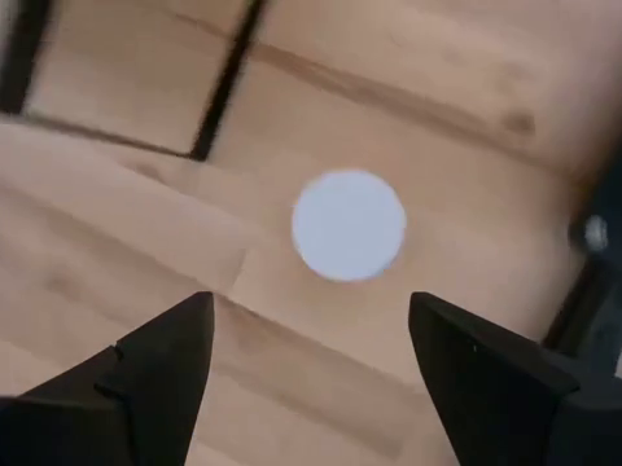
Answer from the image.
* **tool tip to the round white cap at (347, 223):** 0.064m
